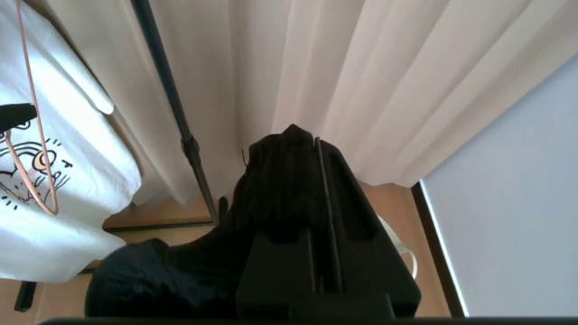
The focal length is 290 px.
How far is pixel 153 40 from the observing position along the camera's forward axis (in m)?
0.355

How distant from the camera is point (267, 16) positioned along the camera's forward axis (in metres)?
0.576

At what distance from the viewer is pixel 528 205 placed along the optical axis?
35.82 inches

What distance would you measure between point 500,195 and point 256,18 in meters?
0.981

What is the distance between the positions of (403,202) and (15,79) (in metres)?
1.506

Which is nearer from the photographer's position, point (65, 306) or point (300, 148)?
point (300, 148)

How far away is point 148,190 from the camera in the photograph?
123.2 cm

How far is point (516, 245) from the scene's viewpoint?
0.962 meters

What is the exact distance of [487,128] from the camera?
1047 millimetres

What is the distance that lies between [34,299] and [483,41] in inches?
67.12

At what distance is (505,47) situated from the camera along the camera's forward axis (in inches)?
28.72

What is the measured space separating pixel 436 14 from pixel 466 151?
2.353ft

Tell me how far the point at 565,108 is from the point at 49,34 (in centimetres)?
121.8

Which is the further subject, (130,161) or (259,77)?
(130,161)

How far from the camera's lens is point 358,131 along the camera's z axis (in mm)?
1028

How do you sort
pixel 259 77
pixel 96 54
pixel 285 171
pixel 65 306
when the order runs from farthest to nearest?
pixel 65 306
pixel 259 77
pixel 96 54
pixel 285 171

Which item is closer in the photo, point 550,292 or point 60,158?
point 60,158

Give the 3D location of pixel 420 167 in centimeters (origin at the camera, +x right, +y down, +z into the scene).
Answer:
(60.1, 1.7, 135.9)

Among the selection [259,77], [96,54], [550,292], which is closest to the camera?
[96,54]

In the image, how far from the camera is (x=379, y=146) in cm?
115.0

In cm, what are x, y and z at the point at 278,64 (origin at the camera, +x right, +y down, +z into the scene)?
(-2.5, -22.6, 67.2)

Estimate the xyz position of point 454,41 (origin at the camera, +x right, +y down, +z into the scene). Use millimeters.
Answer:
(385, -287, 686)

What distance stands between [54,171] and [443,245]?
4.740 ft
